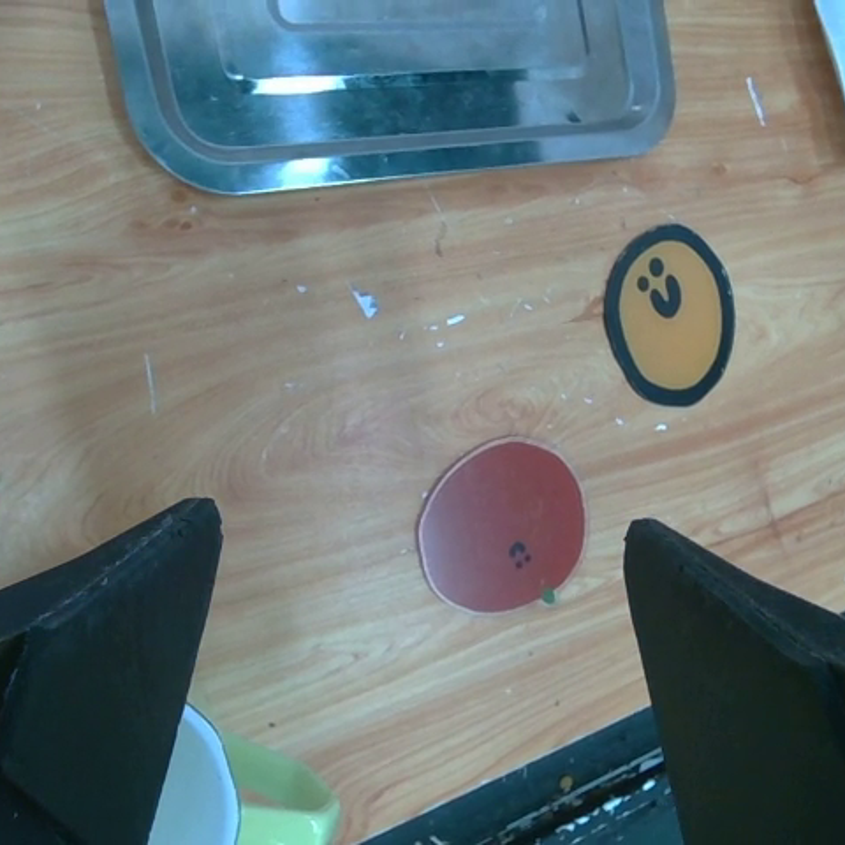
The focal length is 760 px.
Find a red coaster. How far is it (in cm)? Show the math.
Location: (500, 529)
Endpoints: (476, 449), (527, 602)
Size in pixels = sqrt((527 - 476)**2 + (602 - 449)**2) = 161 px
Real size ~ 7.7 cm
Depth = focal length * real size / size in pixels = 760 * 7.7 / 161 = 36.3 cm
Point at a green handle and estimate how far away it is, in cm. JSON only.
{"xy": [293, 782], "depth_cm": 23.6}
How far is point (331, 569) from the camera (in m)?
0.320
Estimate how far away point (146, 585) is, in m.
0.110
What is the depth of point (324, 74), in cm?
31.3
